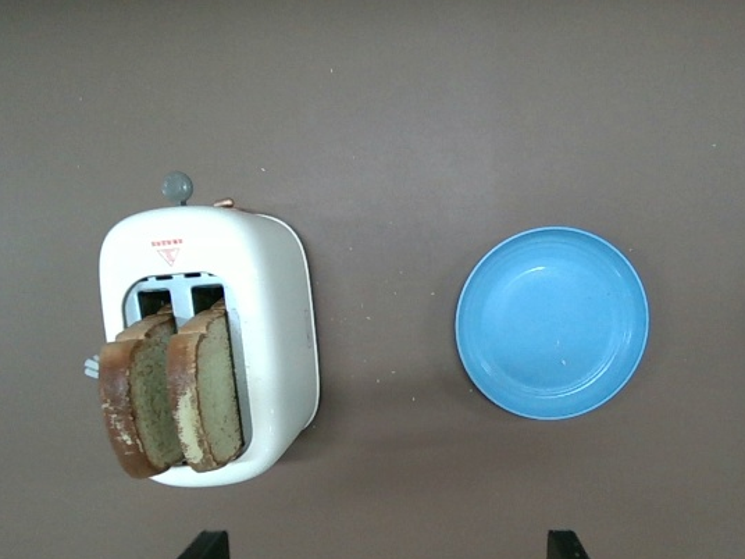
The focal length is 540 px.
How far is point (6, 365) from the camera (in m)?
0.574
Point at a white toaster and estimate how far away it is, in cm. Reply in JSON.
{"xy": [275, 305], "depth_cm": 43.3}
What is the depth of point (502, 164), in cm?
54.9
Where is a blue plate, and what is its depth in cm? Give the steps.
Location: (552, 321)
Edges: (455, 323), (649, 323)
Size in the image = 649 − 455 = 194 px
Physical size ≈ 20.1 cm
Depth = focal length × physical size ÷ size in the image = 540 × 20.1 ÷ 194 = 55.9 cm
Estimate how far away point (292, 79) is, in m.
0.537
